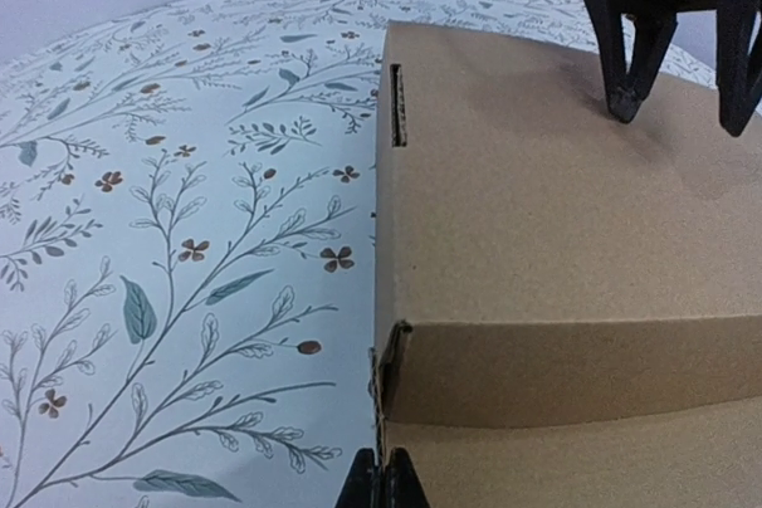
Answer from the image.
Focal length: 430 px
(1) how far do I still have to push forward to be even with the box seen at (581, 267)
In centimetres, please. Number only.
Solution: 2.8
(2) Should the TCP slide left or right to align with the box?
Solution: right
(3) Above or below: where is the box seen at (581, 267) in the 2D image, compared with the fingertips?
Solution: above
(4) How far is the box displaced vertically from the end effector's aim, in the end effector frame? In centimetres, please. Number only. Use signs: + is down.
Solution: -4.0
